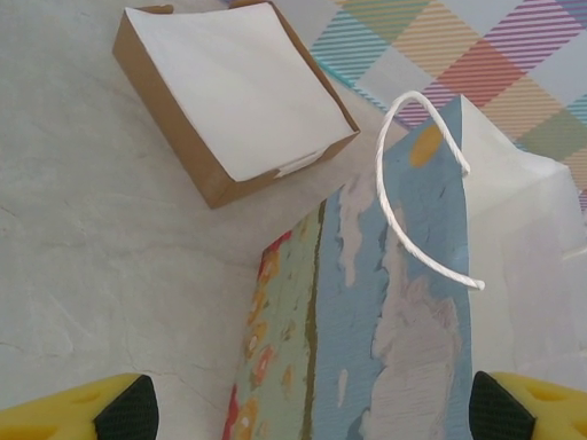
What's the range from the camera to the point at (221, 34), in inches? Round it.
about 20 inches
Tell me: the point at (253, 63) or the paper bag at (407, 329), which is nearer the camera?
the paper bag at (407, 329)
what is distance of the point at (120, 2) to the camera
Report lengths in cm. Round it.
about 53 centimeters
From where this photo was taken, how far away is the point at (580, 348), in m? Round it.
about 0.25 meters
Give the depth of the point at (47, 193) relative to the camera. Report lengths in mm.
about 392 millimeters
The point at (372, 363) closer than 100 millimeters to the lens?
no
